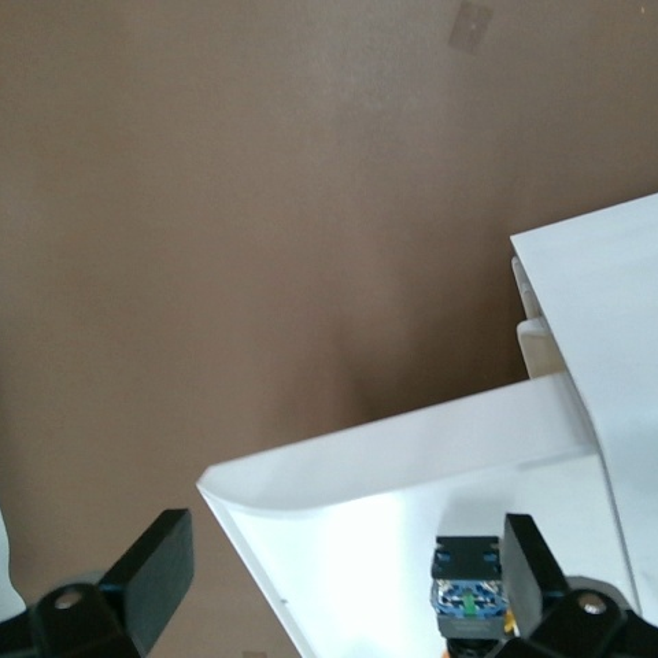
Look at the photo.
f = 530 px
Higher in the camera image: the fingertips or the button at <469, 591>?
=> The fingertips are higher in the camera image.
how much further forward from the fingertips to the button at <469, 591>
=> Looks like 7.7cm.
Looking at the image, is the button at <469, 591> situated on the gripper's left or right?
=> right
